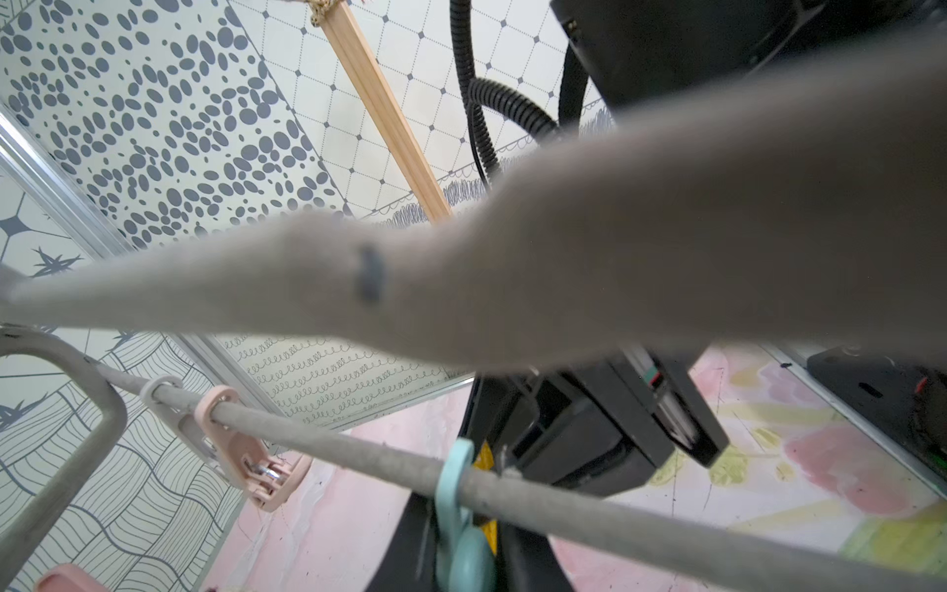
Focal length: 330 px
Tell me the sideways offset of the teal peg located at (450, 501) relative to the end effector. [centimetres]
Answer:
0.3 centimeters to the left
